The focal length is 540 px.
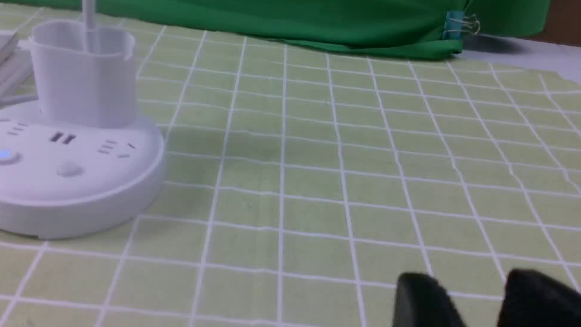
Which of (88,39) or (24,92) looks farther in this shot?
(24,92)

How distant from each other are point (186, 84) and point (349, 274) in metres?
0.258

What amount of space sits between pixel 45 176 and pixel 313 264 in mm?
170

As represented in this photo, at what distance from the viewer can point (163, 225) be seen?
34.2cm

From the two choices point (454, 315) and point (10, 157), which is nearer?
point (454, 315)

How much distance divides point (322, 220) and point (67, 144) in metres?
0.176

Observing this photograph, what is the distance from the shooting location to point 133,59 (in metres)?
0.352

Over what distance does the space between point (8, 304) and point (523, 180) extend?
1.269 feet

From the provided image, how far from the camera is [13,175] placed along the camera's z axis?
12.29 inches

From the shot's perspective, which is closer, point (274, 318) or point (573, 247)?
point (274, 318)

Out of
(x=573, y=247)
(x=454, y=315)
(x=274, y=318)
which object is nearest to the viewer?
(x=454, y=315)

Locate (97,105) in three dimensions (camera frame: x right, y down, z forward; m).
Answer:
(-0.129, -0.039, 0.355)

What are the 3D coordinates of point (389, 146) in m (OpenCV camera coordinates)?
(0.084, -0.014, 0.465)

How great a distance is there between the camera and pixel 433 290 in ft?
0.357

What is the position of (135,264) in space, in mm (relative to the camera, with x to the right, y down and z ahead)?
(-91, 59, 311)

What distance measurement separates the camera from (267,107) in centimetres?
48.9

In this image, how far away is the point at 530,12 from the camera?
0.648 metres

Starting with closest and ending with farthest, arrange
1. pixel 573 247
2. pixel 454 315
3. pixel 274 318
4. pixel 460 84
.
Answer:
pixel 454 315 → pixel 274 318 → pixel 573 247 → pixel 460 84

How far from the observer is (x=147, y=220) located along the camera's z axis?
34.3 centimetres

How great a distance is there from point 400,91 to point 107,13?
0.338 m

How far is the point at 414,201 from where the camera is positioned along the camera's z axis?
1.331 feet

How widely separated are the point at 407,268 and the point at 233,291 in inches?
4.49

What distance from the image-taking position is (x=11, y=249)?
1.000ft
